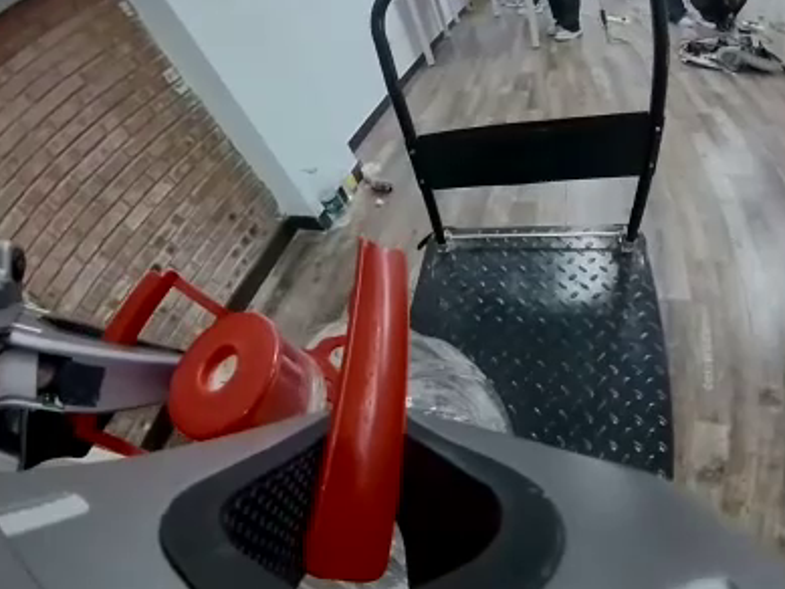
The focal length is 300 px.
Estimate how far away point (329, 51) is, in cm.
150.7
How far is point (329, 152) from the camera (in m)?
1.34
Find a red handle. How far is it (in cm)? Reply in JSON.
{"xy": [356, 499], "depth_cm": 7.1}
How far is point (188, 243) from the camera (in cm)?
104.9
